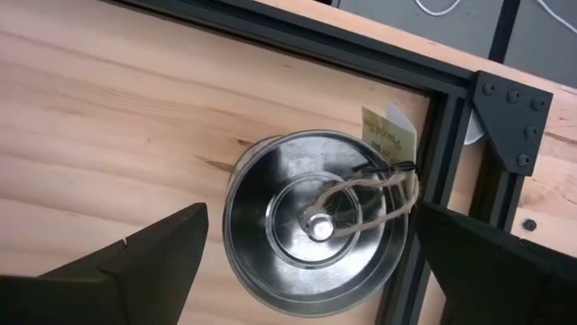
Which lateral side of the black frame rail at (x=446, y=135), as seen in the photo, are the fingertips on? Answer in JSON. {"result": "left"}
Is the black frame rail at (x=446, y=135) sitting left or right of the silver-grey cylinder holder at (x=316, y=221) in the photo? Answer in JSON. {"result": "right"}
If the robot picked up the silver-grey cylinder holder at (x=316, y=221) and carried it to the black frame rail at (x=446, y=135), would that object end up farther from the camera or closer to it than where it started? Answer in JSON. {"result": "farther"}
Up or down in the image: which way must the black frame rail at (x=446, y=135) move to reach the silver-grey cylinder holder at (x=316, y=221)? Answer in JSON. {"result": "down"}
